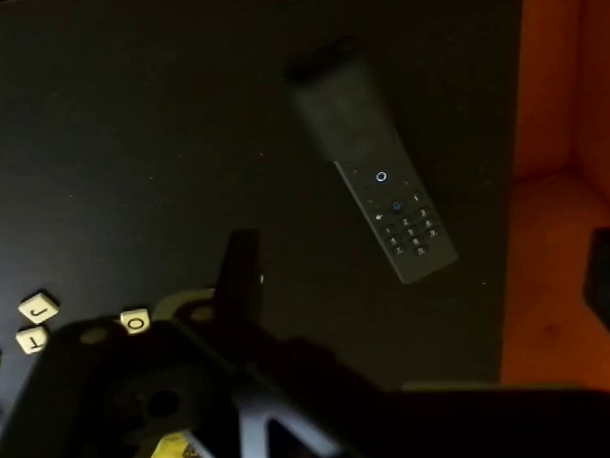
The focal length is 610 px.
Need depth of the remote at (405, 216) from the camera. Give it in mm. The remote at (405, 216) sits about 410 millimeters away.
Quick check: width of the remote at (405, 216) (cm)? My estimate is 4.4 centimeters.
